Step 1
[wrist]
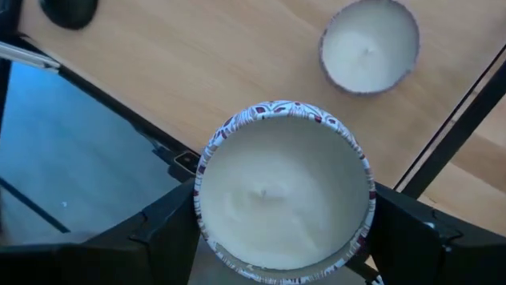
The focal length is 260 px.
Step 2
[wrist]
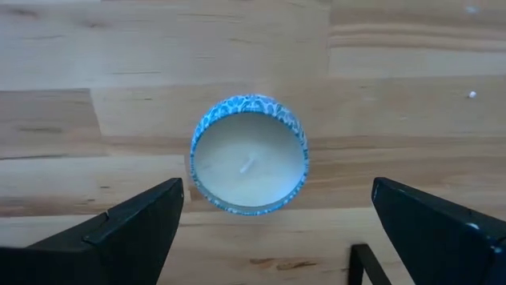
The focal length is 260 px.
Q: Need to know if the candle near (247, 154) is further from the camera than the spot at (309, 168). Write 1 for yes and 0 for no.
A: 0
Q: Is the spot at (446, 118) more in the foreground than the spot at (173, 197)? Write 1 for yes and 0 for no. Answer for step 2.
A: 0
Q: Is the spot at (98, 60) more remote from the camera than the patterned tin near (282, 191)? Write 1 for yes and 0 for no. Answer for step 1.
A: 1
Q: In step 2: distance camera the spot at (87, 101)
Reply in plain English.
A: The spot at (87, 101) has a depth from the camera of 157 millimeters.
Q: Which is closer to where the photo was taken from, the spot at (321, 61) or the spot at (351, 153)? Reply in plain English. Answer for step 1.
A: Comparing the spot at (321, 61) and the spot at (351, 153), the smaller distance from the camera belongs to the spot at (351, 153).
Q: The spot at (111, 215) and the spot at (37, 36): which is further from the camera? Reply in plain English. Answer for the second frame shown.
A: Looking at the spot at (111, 215) and the spot at (37, 36), the one further back is the spot at (37, 36).
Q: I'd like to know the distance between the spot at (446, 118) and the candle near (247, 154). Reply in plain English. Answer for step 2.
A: Taking depth into account, the spot at (446, 118) and the candle near (247, 154) are 127 millimeters apart.
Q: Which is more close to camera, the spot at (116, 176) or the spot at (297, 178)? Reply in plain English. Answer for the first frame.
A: Of the spot at (297, 178) and the spot at (116, 176), the one nearer the lens is the spot at (297, 178).
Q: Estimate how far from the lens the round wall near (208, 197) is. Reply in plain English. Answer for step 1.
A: The camera is separated from the round wall near (208, 197) by 88 millimeters.
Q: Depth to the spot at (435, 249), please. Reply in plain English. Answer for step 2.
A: The range from the camera to the spot at (435, 249) is 73 millimeters.
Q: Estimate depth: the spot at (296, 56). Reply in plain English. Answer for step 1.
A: The camera is separated from the spot at (296, 56) by 204 millimeters.
